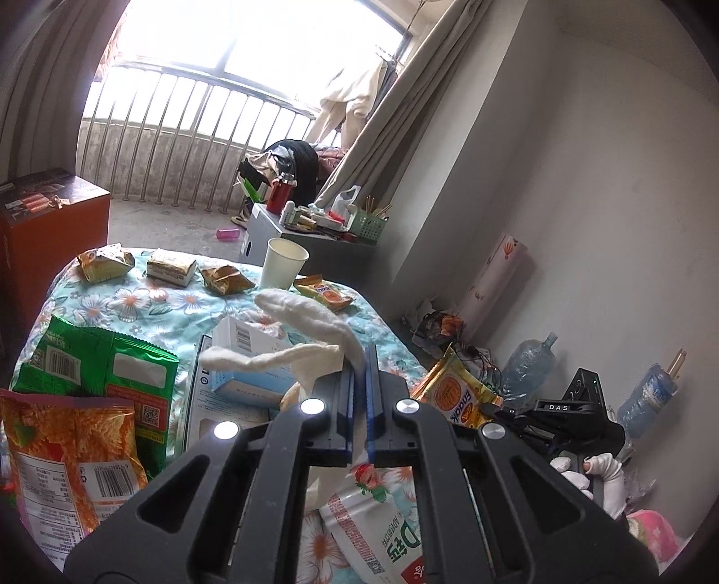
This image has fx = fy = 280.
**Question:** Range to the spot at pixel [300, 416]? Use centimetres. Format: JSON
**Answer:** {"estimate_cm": 7.1}

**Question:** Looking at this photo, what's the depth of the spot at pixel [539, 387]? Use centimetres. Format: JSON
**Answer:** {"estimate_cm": 127.2}

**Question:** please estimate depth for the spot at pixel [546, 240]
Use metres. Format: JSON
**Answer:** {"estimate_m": 1.432}

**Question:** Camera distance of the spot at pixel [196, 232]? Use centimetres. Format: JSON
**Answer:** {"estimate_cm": 160.2}

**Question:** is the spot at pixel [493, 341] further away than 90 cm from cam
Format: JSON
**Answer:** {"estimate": true}

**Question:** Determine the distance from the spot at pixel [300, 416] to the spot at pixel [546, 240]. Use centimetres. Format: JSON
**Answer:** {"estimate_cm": 182.4}

